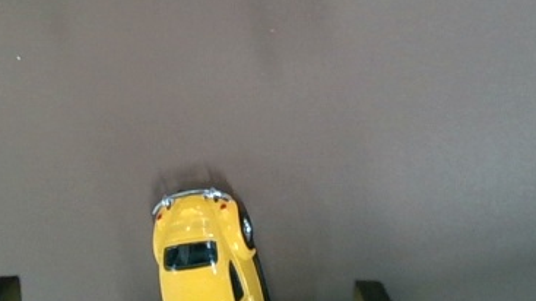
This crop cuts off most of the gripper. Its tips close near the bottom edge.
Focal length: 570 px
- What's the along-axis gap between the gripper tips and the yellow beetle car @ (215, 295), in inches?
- It's 3.3 inches.
